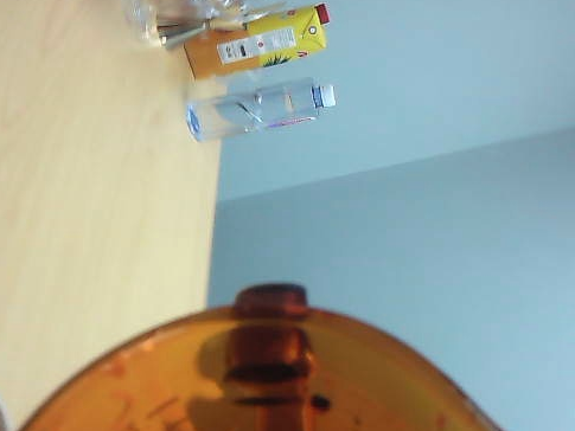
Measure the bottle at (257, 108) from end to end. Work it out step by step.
Actual span ≈ 23.2 cm
Edges: (187, 122), (333, 94)
Span in the image = sqrt((333 - 187)^2 + (122 - 94)^2) = 149 px
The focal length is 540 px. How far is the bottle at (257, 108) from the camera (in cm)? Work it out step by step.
Depth = focal length * actual span / span in the image = 540 * 23.2 / 149 = 84.1 cm
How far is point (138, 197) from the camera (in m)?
0.644
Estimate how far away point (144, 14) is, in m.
0.751
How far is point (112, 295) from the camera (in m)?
0.549
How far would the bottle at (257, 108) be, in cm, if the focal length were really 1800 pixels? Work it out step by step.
Depth = focal length * actual span / span in the image = 1800 * 23.2 / 149 = 280.3 cm
